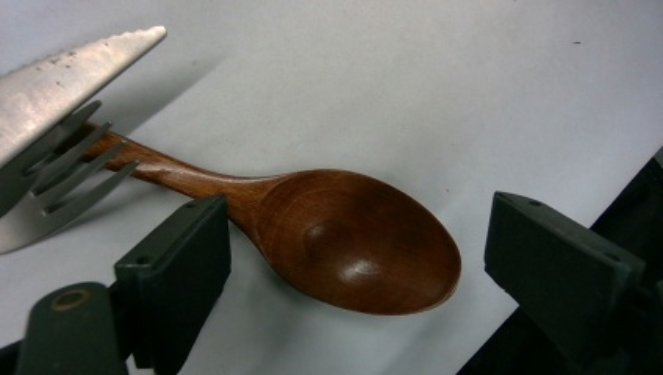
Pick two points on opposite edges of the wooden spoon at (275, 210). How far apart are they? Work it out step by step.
True size ≈ 11.2 cm
Edges: (101, 141), (455, 282)
Apparent size = √((455 - 101)² + (282 - 141)²) = 381 px
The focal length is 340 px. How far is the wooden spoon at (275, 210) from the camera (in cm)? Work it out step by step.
Distance from the camera = focal length · true size / apparent size = 340 · 11.2 / 381 = 10.0 cm
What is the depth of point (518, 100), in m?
0.132
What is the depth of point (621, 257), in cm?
6.0
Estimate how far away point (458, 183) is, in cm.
12.7
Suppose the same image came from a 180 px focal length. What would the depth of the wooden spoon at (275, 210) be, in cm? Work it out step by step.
Distance from the camera = focal length · true size / apparent size = 180 · 11.2 / 381 = 5.3 cm
